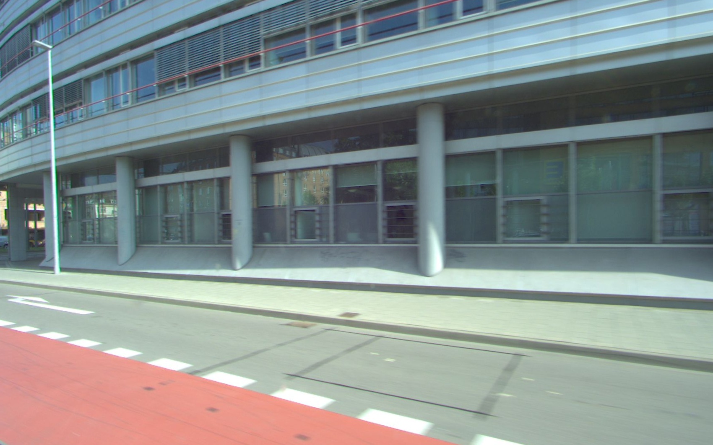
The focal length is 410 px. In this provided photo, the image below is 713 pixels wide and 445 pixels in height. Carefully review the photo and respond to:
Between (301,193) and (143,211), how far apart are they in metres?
7.63

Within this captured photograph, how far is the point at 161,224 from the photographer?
15.2 metres

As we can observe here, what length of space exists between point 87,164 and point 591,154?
18.3 m

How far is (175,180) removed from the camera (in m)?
14.7

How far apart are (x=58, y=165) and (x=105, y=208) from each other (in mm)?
3990

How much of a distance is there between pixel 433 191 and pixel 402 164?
1.79m

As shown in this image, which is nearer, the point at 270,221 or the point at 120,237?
the point at 270,221

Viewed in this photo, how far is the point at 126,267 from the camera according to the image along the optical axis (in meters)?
14.9

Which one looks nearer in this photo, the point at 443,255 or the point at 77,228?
the point at 443,255

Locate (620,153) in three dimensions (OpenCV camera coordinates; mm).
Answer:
(5710, -1435, 9165)

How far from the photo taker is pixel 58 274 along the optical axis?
1515cm

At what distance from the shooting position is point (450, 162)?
10629 mm

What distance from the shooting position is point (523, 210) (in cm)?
982

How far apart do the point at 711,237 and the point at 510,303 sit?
13.1ft

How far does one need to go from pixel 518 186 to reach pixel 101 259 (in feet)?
51.2

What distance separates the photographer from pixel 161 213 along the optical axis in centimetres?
1526

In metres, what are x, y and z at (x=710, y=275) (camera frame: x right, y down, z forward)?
(6.48, 0.95, 7.71)

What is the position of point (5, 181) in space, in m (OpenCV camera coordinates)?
(-21.80, -2.44, 25.04)

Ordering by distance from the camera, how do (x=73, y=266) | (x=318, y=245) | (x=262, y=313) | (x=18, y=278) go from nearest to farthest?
1. (x=262, y=313)
2. (x=318, y=245)
3. (x=18, y=278)
4. (x=73, y=266)

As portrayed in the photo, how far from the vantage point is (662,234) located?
856 centimetres

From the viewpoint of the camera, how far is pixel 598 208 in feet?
29.8

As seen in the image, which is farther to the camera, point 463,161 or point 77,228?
point 77,228

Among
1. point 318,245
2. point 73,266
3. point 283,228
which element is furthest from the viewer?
point 73,266
